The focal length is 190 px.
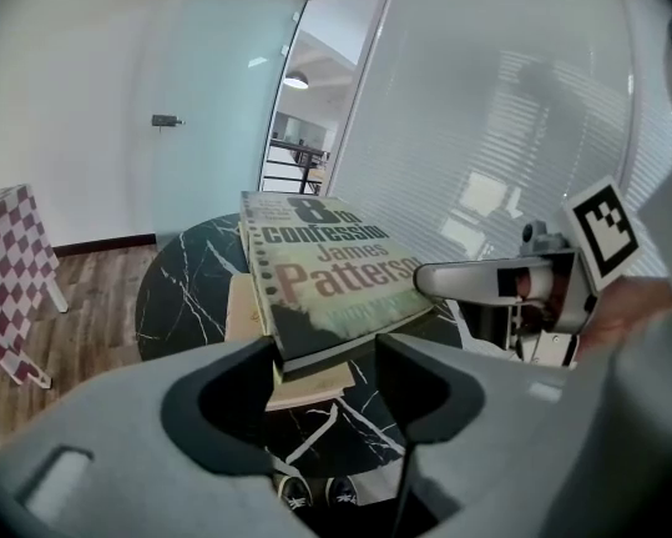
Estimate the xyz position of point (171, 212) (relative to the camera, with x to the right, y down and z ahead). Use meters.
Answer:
(-1.331, -0.425, 1.174)

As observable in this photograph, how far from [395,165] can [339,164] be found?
24.7 cm

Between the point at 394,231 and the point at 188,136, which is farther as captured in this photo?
the point at 188,136

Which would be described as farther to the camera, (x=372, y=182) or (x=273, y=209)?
(x=372, y=182)

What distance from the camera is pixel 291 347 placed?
91 mm

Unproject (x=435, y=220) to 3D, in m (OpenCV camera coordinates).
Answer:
(0.312, -0.146, 0.536)

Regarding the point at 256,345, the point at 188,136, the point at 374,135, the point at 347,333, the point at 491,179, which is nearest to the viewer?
the point at 256,345

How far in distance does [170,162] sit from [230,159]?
0.483 meters

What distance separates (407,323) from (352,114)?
30.37 inches

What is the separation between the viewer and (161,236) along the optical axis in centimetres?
120.9

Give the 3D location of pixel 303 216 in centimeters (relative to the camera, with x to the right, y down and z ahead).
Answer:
(-2.8, -4.5, 15.7)

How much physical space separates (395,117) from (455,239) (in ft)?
1.441

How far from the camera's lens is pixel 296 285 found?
4.44 inches

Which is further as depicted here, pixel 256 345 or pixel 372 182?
pixel 372 182

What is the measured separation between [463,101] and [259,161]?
62.65 inches

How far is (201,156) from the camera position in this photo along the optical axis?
3.626 ft

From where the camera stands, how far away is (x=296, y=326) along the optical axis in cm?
9.9

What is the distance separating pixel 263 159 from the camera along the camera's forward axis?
1443 millimetres

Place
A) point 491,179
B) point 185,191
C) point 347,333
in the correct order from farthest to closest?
point 185,191
point 491,179
point 347,333

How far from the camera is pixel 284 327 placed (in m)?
0.097

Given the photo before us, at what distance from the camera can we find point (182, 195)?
3.839 feet

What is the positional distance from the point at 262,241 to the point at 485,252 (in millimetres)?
591

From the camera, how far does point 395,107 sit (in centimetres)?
47.9
